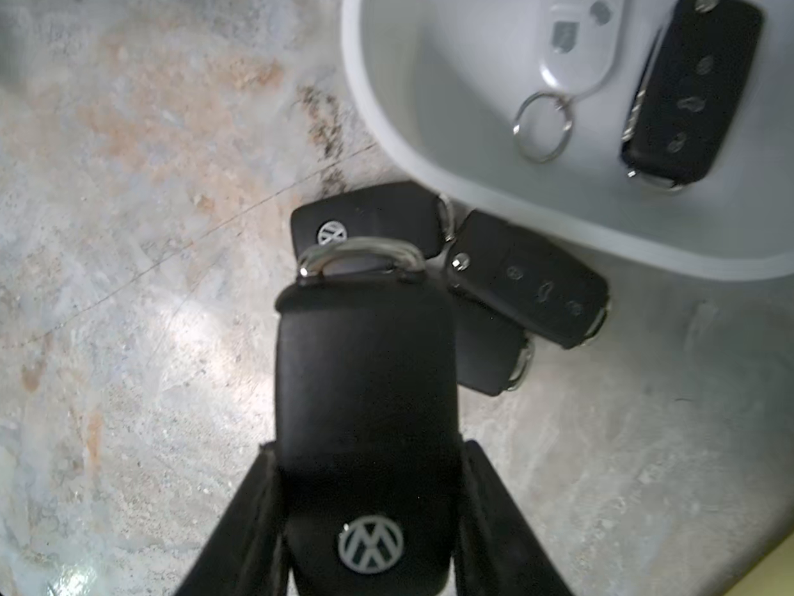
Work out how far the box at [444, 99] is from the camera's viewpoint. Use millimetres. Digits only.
191
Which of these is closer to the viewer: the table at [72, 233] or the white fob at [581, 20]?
white fob
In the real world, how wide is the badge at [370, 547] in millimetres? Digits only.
12
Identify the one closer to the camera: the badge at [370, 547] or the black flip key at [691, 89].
badge
